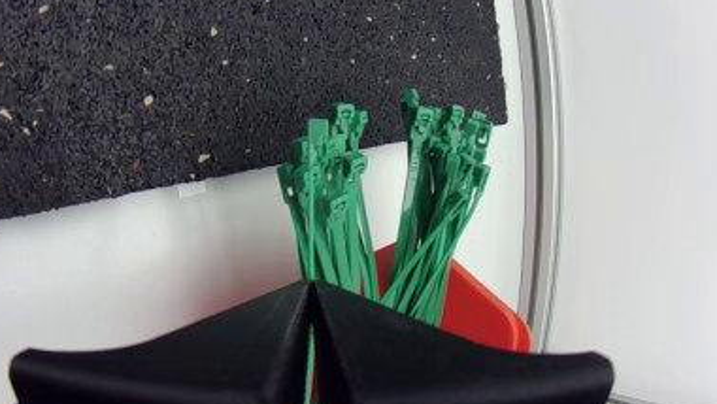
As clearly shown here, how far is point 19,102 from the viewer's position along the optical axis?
0.127m

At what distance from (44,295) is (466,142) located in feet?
0.676

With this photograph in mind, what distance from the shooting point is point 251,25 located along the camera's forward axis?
0.652ft

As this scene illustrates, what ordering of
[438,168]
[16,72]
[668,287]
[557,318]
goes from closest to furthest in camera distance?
[16,72] < [438,168] < [668,287] < [557,318]

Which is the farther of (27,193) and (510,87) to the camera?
(510,87)

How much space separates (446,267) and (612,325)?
1.360 feet

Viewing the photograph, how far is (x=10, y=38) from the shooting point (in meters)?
0.118

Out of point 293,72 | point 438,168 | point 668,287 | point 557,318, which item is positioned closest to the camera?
point 438,168

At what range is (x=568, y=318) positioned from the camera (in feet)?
1.704

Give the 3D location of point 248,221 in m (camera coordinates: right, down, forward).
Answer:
(-0.059, 0.011, 0.224)

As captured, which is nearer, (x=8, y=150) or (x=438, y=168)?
(x=8, y=150)

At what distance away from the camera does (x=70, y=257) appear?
0.158 meters

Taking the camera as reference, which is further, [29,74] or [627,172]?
[627,172]

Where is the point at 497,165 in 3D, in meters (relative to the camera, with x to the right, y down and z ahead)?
(0.143, -0.036, 0.424)

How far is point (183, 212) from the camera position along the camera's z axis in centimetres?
19.7

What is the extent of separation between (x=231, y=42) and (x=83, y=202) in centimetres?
10.3

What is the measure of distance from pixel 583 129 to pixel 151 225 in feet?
1.555

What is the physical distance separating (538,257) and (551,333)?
12.8cm

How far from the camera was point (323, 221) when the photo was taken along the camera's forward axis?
0.163m

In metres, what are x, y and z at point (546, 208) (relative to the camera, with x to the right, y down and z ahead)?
(0.225, 0.010, 0.479)

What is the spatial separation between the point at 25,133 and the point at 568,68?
525 millimetres

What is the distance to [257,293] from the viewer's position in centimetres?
23.4

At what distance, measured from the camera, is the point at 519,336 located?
8.47 inches
